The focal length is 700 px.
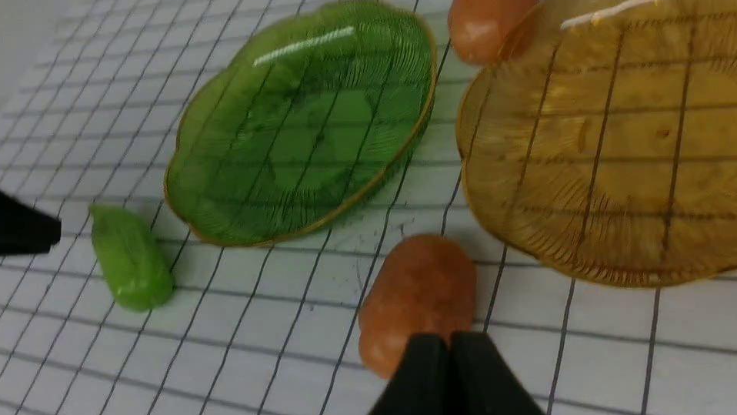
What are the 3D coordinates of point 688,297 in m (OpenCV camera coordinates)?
(0.172, 0.048, 0.364)

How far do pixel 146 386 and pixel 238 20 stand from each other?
0.40 meters

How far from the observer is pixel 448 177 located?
0.49m

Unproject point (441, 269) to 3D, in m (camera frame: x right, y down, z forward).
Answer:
(0.042, 0.035, 0.398)

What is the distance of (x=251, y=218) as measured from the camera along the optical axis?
570 mm

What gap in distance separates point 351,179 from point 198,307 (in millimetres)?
153

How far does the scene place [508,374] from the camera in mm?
95

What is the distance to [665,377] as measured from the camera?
35.0cm

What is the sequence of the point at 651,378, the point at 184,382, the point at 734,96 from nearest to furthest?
1. the point at 651,378
2. the point at 734,96
3. the point at 184,382

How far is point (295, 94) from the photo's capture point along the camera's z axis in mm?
630

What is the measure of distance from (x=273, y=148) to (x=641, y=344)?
0.35 meters

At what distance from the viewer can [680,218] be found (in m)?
0.39

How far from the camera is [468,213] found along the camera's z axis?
468 millimetres

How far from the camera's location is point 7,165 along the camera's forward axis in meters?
0.83

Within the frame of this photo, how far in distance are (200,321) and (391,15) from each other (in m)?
0.28

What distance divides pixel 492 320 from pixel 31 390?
397mm

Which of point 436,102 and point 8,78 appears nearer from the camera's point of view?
point 436,102

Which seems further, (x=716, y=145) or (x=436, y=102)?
(x=436, y=102)

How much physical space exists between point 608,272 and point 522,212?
0.260 ft

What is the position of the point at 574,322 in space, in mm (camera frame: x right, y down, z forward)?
(117, 66, 389)

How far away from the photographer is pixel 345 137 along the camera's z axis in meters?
0.57

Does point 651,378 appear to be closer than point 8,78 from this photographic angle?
Yes

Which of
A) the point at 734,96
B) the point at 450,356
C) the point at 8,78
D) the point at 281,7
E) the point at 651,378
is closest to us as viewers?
the point at 450,356
